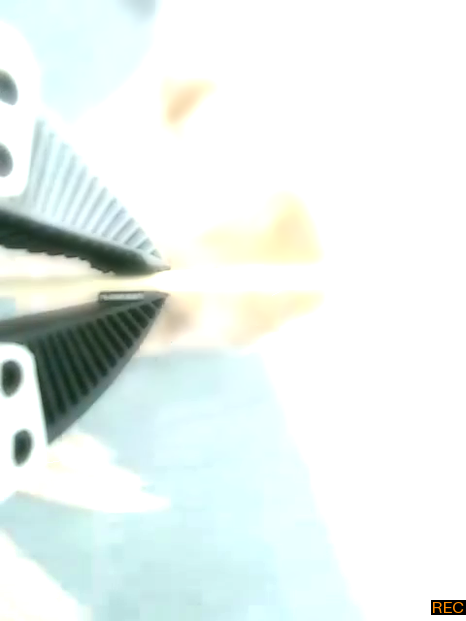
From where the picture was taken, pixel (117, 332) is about 10.4 cm away.
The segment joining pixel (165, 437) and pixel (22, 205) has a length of 29.8 cm.
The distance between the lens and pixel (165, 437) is 34.6 cm.
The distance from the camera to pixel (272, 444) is 43.3 cm.
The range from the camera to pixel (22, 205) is 7.6 cm.
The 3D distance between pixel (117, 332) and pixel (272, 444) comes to 36.0 cm.
